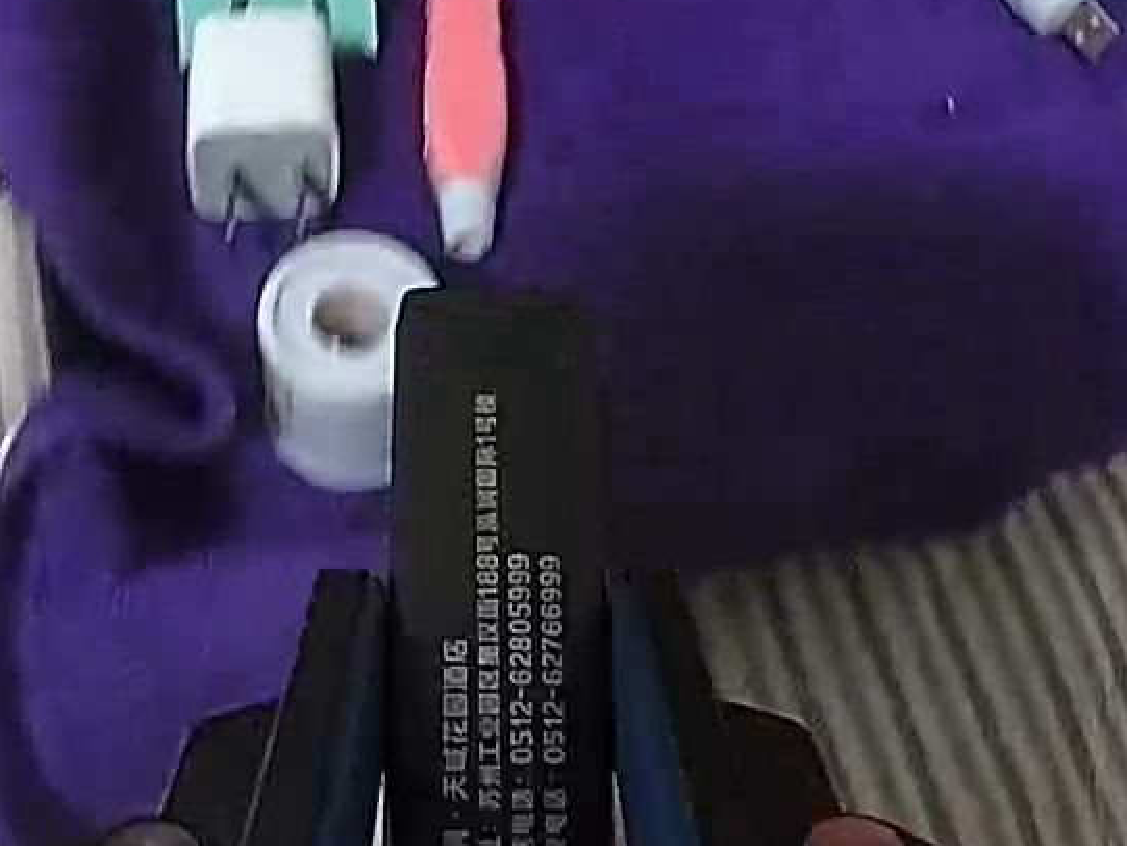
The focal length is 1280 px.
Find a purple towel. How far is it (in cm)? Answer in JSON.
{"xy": [719, 169], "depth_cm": 25.8}
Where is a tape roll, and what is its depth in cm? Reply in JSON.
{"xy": [336, 349], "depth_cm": 19.4}
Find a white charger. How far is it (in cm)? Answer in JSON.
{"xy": [261, 111], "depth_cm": 22.0}
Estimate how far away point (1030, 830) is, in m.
0.19
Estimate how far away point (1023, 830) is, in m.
0.19
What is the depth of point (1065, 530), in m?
0.23
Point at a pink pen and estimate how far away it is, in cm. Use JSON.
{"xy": [461, 78], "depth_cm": 24.9}
